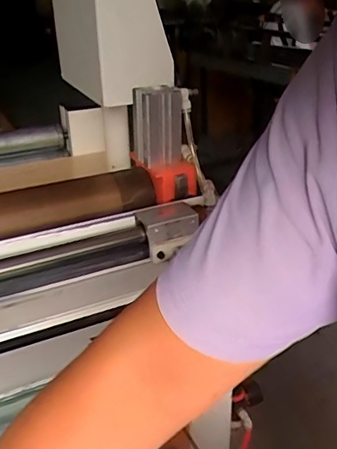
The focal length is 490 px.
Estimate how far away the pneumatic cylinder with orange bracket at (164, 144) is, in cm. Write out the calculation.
Endpoints: (150, 87), (170, 202)
True size ≈ 16.5 cm
Apparent size = √((170 - 150)² + (202 - 87)²) = 117 px
Distance = focal length · true size / apparent size = 490 · 16.5 / 117 = 69.1 cm
